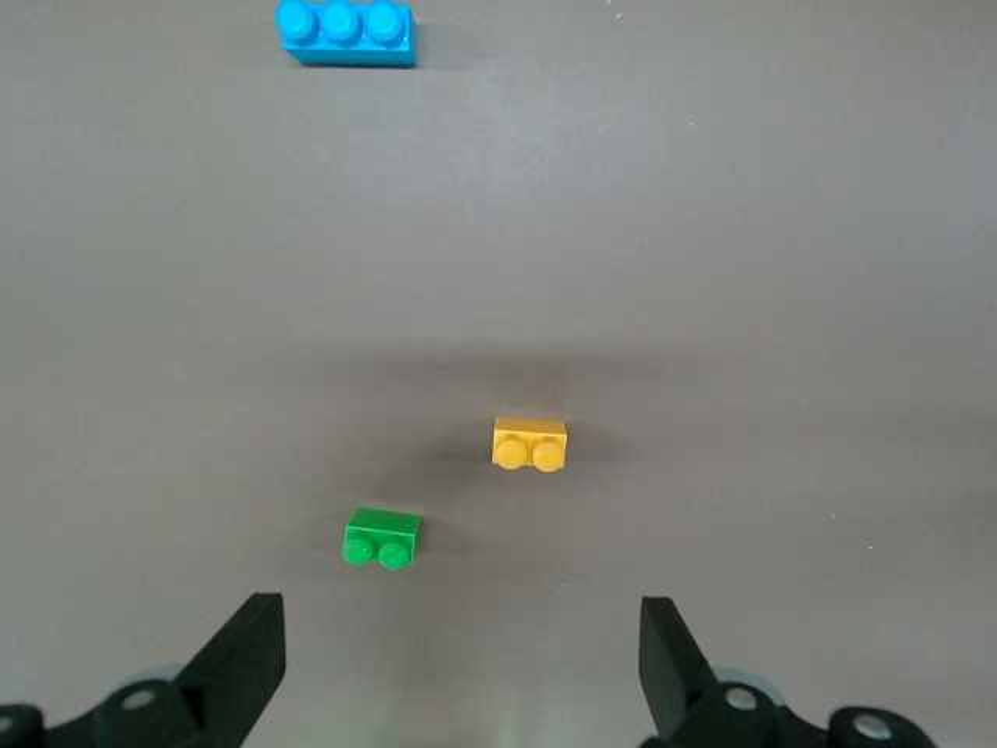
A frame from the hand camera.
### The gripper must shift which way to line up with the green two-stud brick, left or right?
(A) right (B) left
B

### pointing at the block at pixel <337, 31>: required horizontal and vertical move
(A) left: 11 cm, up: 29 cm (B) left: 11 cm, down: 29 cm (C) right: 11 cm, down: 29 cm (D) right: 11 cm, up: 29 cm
A

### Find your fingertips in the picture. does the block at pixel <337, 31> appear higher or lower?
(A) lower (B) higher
B

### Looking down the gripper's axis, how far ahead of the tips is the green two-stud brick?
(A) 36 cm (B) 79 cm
A

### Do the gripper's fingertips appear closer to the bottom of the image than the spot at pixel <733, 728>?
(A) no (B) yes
A

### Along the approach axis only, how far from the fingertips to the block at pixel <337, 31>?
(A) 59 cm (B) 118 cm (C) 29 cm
C

